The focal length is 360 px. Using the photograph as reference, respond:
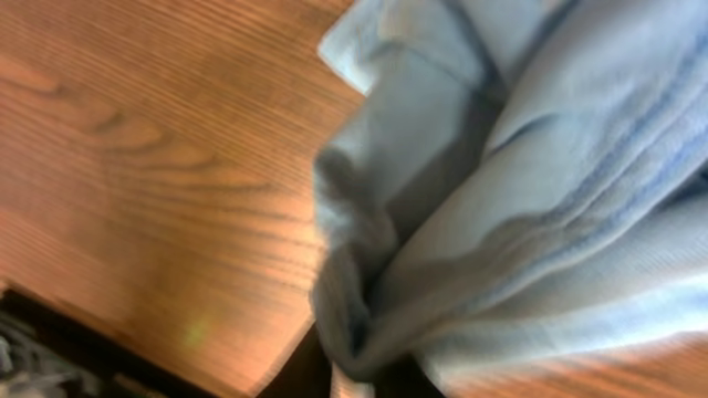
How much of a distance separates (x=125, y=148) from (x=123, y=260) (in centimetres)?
8.8

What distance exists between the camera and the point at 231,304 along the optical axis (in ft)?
0.789

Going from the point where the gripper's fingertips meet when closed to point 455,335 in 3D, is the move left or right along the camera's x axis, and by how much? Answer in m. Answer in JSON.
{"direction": "right", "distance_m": 0.050}

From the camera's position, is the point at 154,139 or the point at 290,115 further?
the point at 154,139

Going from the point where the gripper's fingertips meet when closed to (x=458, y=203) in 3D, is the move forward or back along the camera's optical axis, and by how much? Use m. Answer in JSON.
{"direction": "forward", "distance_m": 0.053}

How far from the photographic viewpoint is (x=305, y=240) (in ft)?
0.668

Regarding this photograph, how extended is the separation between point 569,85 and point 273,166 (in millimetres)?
137

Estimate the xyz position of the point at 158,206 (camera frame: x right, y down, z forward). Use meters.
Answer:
(-0.119, 0.005, 0.221)

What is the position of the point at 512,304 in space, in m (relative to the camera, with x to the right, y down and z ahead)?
(0.073, 0.048, 0.161)

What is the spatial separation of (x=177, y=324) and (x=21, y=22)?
20.8 centimetres

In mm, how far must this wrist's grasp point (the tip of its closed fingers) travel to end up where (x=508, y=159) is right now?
94

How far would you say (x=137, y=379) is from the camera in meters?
0.283

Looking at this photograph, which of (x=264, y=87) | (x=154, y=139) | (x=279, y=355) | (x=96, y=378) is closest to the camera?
(x=264, y=87)

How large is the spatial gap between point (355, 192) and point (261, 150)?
0.060 m

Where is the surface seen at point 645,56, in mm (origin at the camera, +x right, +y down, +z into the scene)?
(103, -49, 125)

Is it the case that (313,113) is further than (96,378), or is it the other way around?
(96,378)

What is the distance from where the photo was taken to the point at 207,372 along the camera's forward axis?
0.918ft

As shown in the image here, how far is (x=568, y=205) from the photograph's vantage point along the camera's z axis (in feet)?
0.472

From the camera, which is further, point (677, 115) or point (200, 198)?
point (200, 198)

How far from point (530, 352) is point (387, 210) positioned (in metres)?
0.096

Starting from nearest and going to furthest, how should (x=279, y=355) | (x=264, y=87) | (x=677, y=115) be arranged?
1. (x=677, y=115)
2. (x=264, y=87)
3. (x=279, y=355)

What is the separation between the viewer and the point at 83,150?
219 mm

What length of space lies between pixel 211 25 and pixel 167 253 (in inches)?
5.83

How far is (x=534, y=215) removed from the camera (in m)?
0.147

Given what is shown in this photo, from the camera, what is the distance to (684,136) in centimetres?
13.0

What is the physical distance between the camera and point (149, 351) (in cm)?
28.7

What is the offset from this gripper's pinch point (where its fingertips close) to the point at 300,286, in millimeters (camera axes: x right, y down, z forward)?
(-31, 20, 124)
